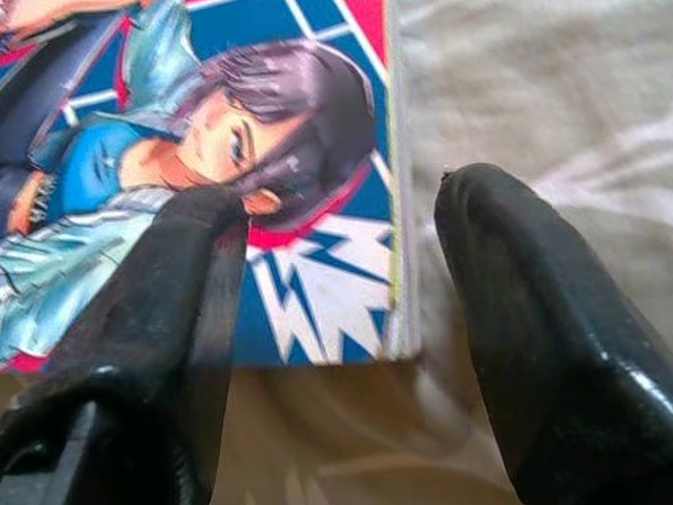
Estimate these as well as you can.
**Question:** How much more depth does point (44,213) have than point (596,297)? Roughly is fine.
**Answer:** 9cm

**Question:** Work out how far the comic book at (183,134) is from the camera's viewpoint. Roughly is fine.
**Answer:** 14cm

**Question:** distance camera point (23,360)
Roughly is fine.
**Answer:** 13cm

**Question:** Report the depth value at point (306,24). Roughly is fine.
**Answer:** 14cm

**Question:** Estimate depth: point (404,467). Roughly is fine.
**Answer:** 13cm

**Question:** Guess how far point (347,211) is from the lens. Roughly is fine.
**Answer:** 12cm

